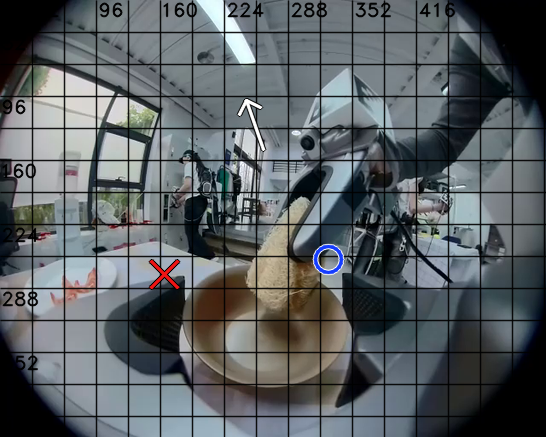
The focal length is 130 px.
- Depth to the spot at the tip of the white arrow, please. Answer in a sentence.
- The estimated depth of the spot at the tip of the white arrow from the camera is 1.98m.
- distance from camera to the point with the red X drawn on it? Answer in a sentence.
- The point with the red X drawn on it sits 0.16m from the camera.
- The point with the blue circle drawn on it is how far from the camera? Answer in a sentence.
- From the look of it, the point with the blue circle drawn on it is 2.22m from the camera.
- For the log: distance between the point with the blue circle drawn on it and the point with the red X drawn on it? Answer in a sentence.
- The estimated distance from the point with the red X drawn on it to the point with the blue circle drawn on it is 2.51m.
